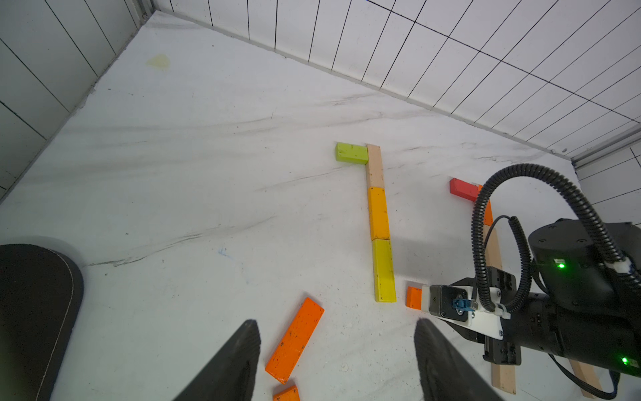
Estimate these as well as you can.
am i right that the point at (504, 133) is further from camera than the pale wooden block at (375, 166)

Yes.

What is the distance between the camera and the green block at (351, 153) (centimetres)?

41 centimetres.

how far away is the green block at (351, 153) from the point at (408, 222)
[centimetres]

16 centimetres.

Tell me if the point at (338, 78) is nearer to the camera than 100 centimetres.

Yes.

